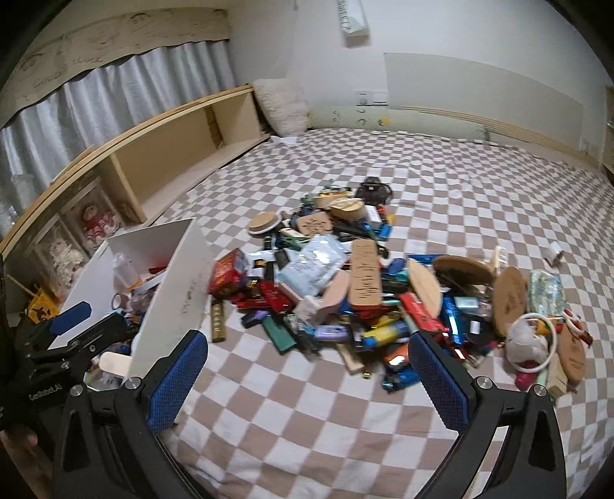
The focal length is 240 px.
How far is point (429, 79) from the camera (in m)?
0.757
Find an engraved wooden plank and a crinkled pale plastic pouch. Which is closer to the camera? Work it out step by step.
Engraved wooden plank: at (365, 278), depth ≈ 32.5 cm
Crinkled pale plastic pouch: at (319, 261), depth ≈ 35.8 cm
Compare the depths: 32.5 < 35.8
Closer: engraved wooden plank
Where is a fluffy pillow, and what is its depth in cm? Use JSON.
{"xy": [282, 106], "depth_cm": 88.9}
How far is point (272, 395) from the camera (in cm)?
25.7
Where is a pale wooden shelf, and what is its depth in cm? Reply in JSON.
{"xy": [184, 154], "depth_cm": 90.4}
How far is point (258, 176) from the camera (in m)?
0.729
